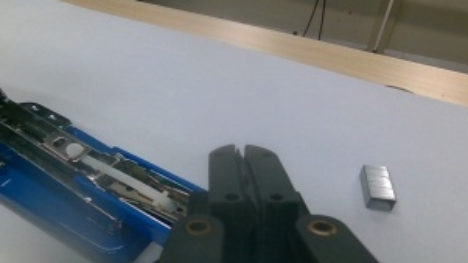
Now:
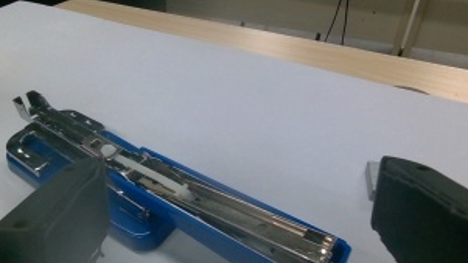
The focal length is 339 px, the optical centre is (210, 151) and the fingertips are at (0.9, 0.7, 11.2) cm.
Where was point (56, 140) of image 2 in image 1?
[13, 138]
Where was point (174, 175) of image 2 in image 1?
[152, 179]
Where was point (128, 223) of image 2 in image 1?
[97, 236]
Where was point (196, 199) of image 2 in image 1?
[178, 210]
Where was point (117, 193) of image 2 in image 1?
[84, 201]
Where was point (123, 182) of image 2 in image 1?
[91, 188]
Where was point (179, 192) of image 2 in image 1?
[158, 200]
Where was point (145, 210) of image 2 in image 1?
[117, 221]
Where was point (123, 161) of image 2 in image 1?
[92, 163]
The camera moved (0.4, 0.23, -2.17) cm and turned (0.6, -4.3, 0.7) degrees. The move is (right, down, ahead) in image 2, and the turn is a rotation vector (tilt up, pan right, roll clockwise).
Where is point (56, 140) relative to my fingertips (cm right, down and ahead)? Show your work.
Match in image 1: (13, 138)
Lens distortion: small, but the point shifts too little to triangulate reliably
Depth by eye ≈ 19.9 cm
Right of the camera = (x - centre x) · depth / focal length = (56 - 210) · 19.9 / 339 = -9.0 cm
Down from the camera = (y - centre y) · depth / focal length = (140 - 151) · 19.9 / 339 = -0.6 cm
From the fingertips = (right, down, depth) - fingertips = (-9.0, -0.6, 19.9) - (0.9, 0.7, 11.2) = (-9.9, -1.3, 8.7) cm
Between the fingers? no
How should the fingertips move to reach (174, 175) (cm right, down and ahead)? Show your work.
Match in image 1: (152, 179)
Lens distortion: small
With the camera's turn undone = (152, 179) rotated by (-0.6, 4.3, -0.7) degrees = (178, 183)
Disparity in y = 183 - 175 = 8 px, too small to triangulate
Depth by eye ≈ 16.3 cm
Right of the camera = (x - centre x) · depth / focal length = (174 - 210) · 16.3 / 339 = -1.7 cm
Down from the camera = (y - centre y) · depth / focal length = (175 - 151) · 16.3 / 339 = 1.2 cm
From the fingertips = (right, down, depth) - fingertips = (-1.7, 1.2, 16.3) - (0.9, 0.7, 11.2) = (-2.6, 0.5, 5.1) cm
Between the fingers? no
